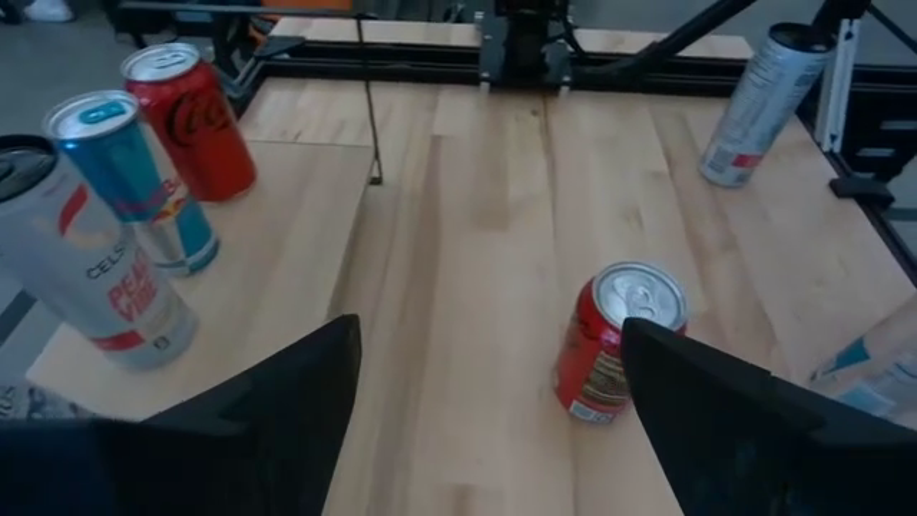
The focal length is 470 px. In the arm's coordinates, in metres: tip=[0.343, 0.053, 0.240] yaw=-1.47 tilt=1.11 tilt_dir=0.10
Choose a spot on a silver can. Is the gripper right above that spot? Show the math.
Silver can: at (788, 63)
Going straight down, the gripper lands: below the image
Gap right in the image ≈ 0.277 m
Gap up in the image ≈ 0.344 m
Image right, in the arm's axes = (cos(yaw), sin(yaw)) = (cos(-1.47), sin(-1.47)) = (0.101, -0.995)
Image up, in the arm's axes = (-sin(yaw), cos(yaw)) = (0.995, 0.101)
Move = gap right · image right + gap up · image up = 0.277 · (0.101, -0.995) + 0.344 · (0.995, 0.101) = (0.370, -0.241) m
Goal = tip + move = (0.343, 0.053) + (0.370, -0.241) = (0.713, -0.188) m
Length of the move = √(0.370² + (-0.241)²) = 0.442 m
Lined up (within 0.02 m)? 0.442 ≥ 0.02, so no
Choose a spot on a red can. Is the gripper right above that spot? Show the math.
Red can: at (174, 83)
Going straight down, the gripper lands: below the image
Gap right in the image ≈ -0.222 m
Gap up in the image ≈ 0.267 m
Image right, in the arm's axes = (cos(yaw), sin(yaw)) = (cos(-1.47), sin(-1.47)) = (0.101, -0.995)
Image up, in the arm's axes = (-sin(yaw), cos(yaw)) = (0.995, 0.101)
Move = gap right · image right + gap up · image up = -0.222 · (0.101, -0.995) + 0.267 · (0.995, 0.101) = (0.243, 0.248) m
Goal = tip + move = (0.343, 0.053) + (0.243, 0.248) = (0.586, 0.301) m
Length of the move = √(0.243² + 0.248²) = 0.347 m
Lined up (within 0.02 m)? 0.347 ≥ 0.02, so no
